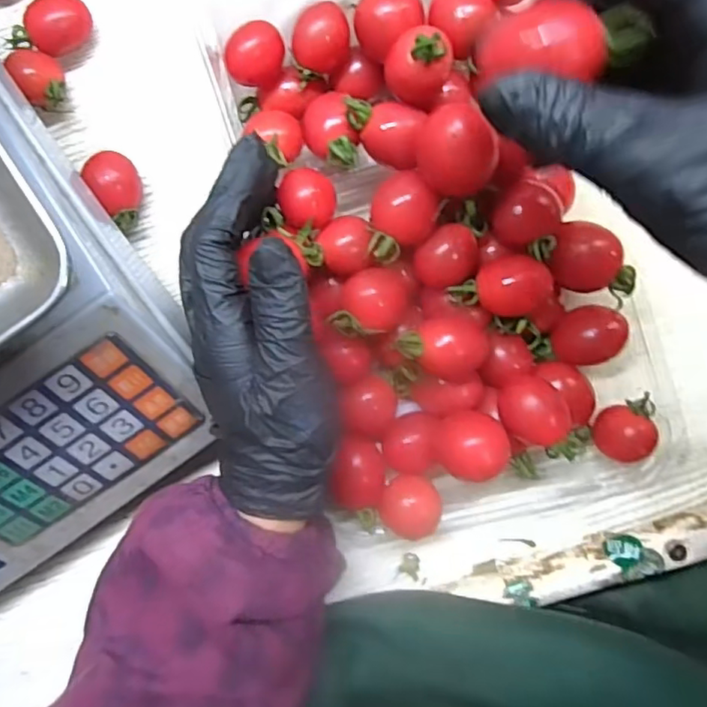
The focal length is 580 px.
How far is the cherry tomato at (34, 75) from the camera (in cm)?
29.4
